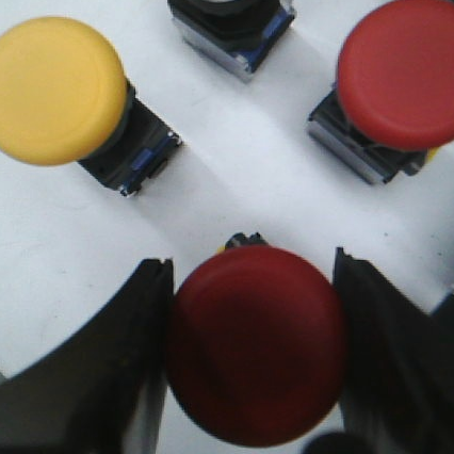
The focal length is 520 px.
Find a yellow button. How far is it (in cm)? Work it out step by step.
Position in the image: (51, 80)
Endpoints: (50, 17), (50, 164)
Size in the image = 164 - 17 = 147 px
Actual size ~ 3.7 cm
Depth = focal length * actual size / size in the image = 520 * 3.7 / 147 = 13.1 cm
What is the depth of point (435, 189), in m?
0.198
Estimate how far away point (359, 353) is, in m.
0.101
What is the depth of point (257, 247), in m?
0.112
